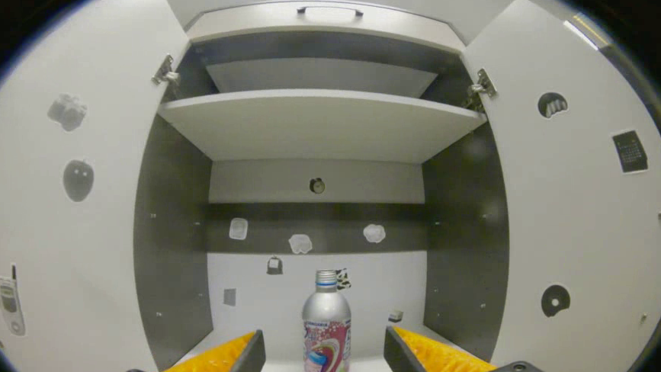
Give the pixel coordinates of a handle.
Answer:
[329, 13]

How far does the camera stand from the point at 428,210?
49.9 cm

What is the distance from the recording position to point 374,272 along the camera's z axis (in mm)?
464

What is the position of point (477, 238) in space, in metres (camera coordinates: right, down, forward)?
(0.232, 0.083, 0.324)

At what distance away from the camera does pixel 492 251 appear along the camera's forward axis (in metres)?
0.281

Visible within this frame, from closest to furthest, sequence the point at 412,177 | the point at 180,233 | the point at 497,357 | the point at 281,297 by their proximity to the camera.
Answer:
the point at 497,357
the point at 180,233
the point at 281,297
the point at 412,177

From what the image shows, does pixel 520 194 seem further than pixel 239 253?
No

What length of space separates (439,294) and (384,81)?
0.509 m

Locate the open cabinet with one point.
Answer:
(319,129)

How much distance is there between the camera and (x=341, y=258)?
18.25 inches

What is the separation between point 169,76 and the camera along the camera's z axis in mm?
253

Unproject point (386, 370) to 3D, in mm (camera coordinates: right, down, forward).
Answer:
(88, 306, 255)

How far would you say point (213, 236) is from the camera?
444 mm

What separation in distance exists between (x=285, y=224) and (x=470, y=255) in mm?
348

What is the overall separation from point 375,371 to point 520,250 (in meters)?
0.284

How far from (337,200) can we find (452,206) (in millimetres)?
227

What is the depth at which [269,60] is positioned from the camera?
390 millimetres

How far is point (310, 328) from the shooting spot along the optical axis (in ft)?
0.750

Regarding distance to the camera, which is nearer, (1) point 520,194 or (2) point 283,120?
(1) point 520,194
